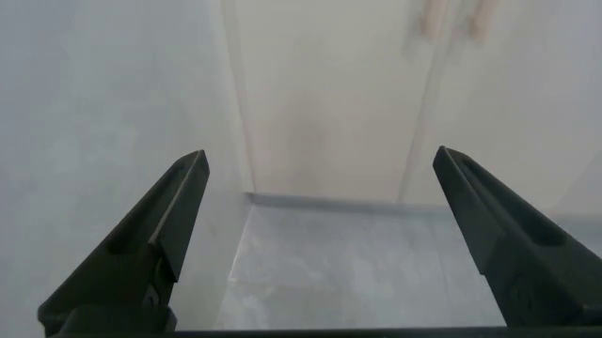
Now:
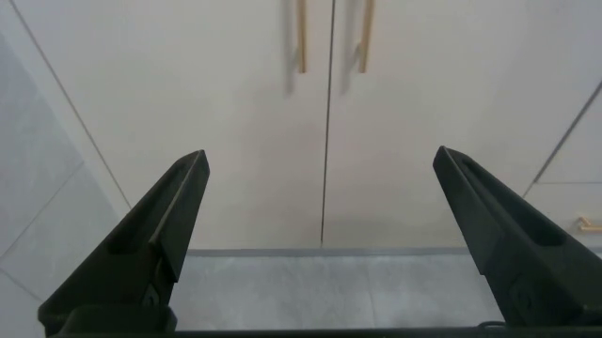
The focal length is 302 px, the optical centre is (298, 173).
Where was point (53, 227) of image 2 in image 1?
[214, 153]
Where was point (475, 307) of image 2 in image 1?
hidden
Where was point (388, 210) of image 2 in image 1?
hidden
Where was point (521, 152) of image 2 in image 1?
[585, 126]
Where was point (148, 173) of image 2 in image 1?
[276, 123]
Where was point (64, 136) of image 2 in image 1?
[225, 88]
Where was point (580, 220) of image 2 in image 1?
out of view
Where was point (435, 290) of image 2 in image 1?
hidden
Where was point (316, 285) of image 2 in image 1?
[387, 239]
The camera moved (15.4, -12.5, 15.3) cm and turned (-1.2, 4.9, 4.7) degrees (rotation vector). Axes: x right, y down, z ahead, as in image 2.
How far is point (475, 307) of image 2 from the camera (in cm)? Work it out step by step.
Same point in image 1: hidden, so can't triangulate
Estimated depth ~ 71.0 cm
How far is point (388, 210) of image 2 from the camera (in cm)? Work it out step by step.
Same point in image 1: hidden, so can't triangulate
Estimated depth ~ 62.6 cm
